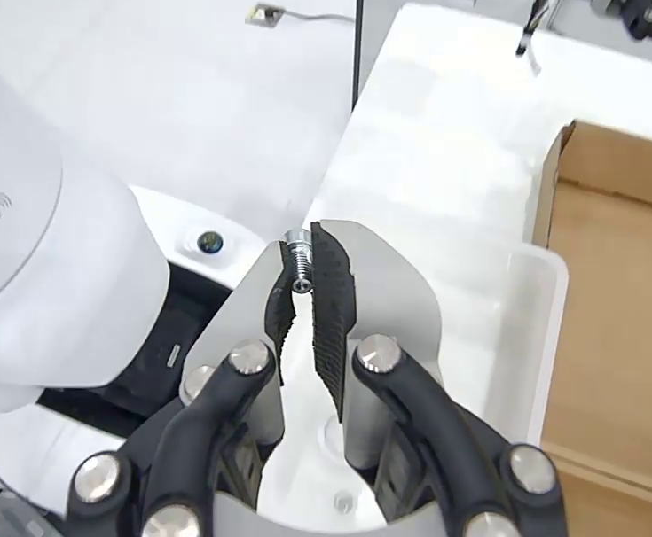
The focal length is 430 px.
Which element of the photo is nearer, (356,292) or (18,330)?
(356,292)

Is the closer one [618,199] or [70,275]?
[70,275]

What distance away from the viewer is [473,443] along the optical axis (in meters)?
0.072

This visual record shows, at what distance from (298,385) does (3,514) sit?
0.961 m

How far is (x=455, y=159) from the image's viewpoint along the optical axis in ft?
1.561

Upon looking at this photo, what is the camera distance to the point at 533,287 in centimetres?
35.0

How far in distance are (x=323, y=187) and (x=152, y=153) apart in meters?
0.991

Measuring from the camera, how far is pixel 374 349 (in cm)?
8.7

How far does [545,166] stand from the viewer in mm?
450

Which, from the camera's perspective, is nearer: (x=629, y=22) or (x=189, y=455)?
(x=189, y=455)

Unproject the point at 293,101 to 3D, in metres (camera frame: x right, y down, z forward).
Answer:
(-0.121, -0.524, 1.319)

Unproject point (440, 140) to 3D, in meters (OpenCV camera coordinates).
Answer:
(0.126, -0.149, 0.486)

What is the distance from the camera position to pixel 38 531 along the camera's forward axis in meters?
0.893

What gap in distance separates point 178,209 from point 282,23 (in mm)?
957

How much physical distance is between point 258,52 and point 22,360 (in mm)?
1342

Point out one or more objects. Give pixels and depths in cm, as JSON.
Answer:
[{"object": "small threaded bolt", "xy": [297, 260], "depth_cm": 12.3}]

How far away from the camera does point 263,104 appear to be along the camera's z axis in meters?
1.322

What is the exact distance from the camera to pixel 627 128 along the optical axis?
0.489 meters
